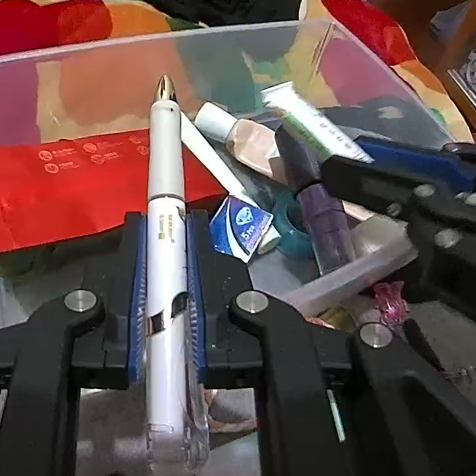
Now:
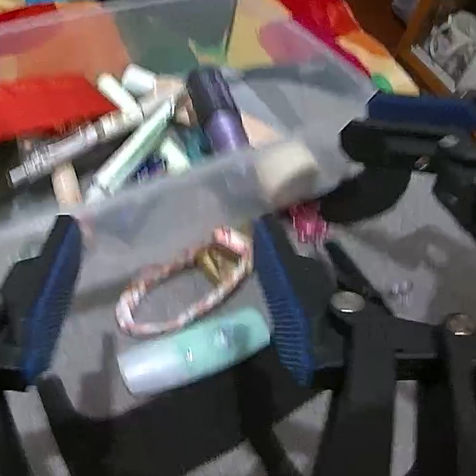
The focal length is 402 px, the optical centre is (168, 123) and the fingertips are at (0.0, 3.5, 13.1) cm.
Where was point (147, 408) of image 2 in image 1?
out of view
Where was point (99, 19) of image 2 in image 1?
[161, 44]
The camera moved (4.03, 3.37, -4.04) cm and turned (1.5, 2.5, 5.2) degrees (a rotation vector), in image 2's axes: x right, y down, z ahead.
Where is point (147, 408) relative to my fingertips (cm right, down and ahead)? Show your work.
Match in image 1: out of view, so can't triangulate
Depth ≈ 14.7 cm
Right of the camera ≈ -1.0 cm
Down from the camera ≈ 12.8 cm
From the fingertips = (right, down, depth) - fingertips = (-1.0, 12.8, 14.7) - (0.0, 3.5, 13.1) = (-1.0, 9.3, 1.6) cm
If I closed now, would that point be between the fingertips? no
